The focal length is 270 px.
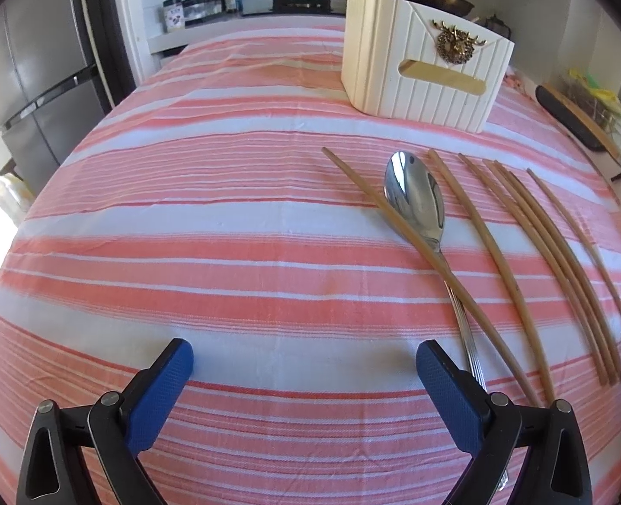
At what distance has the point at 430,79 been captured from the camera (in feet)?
0.631

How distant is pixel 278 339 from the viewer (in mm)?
113

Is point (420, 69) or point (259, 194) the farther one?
point (420, 69)

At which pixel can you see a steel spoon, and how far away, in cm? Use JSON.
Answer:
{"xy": [417, 204], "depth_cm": 14.5}

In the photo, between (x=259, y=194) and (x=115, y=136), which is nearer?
(x=259, y=194)

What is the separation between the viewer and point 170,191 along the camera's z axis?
165 mm

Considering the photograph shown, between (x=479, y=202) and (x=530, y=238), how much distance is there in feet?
0.172

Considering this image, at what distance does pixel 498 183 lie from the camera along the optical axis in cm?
18.9

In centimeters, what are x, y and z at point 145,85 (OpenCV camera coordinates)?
(-28.2, -29.8, 33.2)

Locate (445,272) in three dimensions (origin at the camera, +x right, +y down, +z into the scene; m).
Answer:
(0.073, 0.010, 0.132)

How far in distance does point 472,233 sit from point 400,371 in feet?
0.346

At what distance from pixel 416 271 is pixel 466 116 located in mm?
206

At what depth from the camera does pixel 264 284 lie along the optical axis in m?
0.128

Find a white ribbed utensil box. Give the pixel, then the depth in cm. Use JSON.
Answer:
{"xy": [422, 66], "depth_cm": 18.3}

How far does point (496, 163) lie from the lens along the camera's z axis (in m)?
0.203

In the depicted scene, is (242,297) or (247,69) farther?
(247,69)

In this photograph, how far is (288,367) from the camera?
106 millimetres

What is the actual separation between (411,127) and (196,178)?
0.197 meters

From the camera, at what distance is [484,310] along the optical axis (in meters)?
0.123

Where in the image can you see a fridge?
(37, 79)
